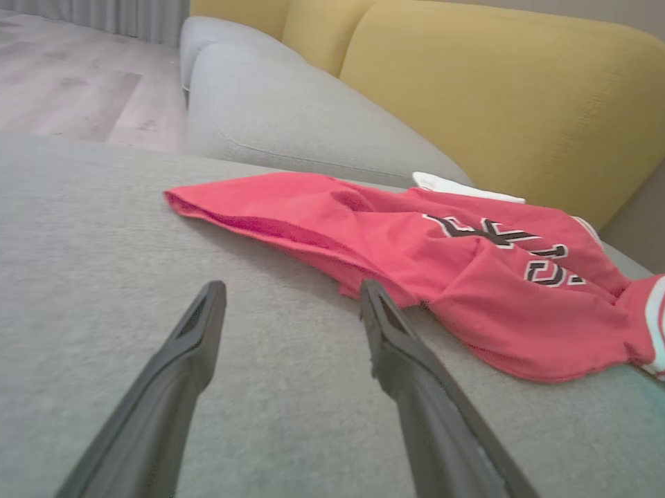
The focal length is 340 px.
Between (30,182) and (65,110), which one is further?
(65,110)

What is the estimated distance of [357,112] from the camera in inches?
30.73

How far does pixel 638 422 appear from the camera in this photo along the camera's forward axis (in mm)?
210

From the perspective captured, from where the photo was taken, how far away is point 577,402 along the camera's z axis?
0.665 ft

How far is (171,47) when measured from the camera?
279.2cm

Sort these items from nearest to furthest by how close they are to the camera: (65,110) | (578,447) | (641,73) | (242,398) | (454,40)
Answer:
(242,398) < (578,447) < (641,73) < (454,40) < (65,110)

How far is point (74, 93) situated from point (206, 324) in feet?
5.852

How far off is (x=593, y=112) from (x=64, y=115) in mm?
1537

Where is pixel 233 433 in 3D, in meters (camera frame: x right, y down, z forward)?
(-0.037, 0.070, 0.121)

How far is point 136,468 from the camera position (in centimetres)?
5.0

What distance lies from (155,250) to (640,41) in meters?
0.844

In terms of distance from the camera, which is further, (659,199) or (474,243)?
(659,199)

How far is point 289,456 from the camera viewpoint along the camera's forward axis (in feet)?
0.402

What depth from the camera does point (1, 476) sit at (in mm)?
85

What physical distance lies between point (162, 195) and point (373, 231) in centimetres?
15.1

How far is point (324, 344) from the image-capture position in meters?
0.169

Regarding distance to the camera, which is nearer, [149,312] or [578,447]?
[149,312]

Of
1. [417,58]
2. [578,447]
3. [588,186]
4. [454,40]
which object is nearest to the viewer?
[578,447]

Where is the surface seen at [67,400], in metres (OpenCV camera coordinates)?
(-0.095, 0.055, 0.107)

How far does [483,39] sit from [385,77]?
1.299ft

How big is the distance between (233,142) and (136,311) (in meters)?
0.428

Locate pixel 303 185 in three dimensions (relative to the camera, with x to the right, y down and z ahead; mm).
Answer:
(-23, -50, 268)

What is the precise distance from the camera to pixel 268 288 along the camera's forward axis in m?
0.187
